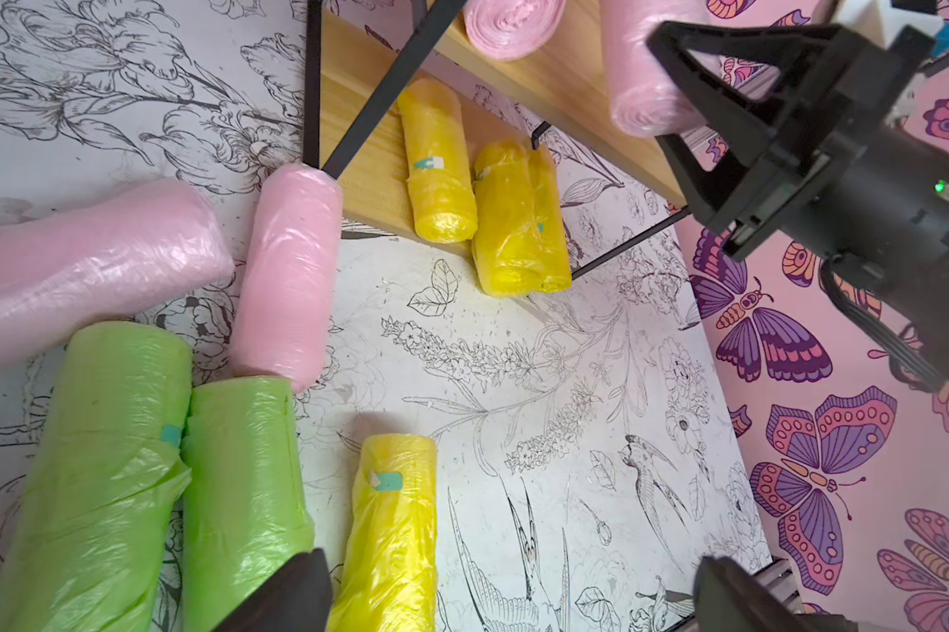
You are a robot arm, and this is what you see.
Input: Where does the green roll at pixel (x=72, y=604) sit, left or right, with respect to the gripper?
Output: Easy: left.
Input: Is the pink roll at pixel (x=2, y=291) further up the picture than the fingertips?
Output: Yes.
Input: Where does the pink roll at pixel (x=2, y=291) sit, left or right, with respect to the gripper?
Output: Easy: left.
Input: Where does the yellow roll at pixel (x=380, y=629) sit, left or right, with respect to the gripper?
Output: Easy: left.
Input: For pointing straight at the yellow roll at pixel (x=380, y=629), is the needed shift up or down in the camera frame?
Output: In the picture, down.
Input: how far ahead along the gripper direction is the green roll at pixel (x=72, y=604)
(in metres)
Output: 0.041 m more.
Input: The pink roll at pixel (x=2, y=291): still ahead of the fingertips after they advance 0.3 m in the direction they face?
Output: no
